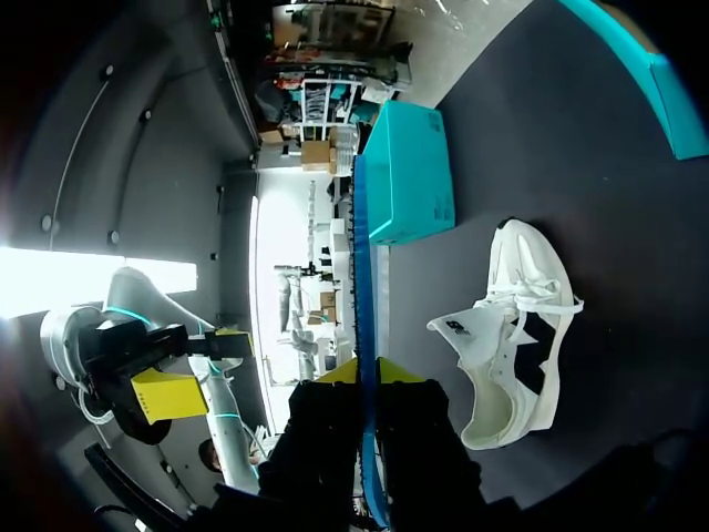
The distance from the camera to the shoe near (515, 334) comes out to 0.19 meters.
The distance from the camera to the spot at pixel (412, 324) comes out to 0.69 meters.
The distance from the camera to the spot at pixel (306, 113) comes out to 3.00 meters.
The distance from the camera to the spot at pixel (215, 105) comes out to 2.34 meters.
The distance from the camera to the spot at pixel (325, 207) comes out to 4.28 meters.
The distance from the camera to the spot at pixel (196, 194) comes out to 3.09 meters.
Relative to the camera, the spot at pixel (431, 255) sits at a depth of 0.56 meters.
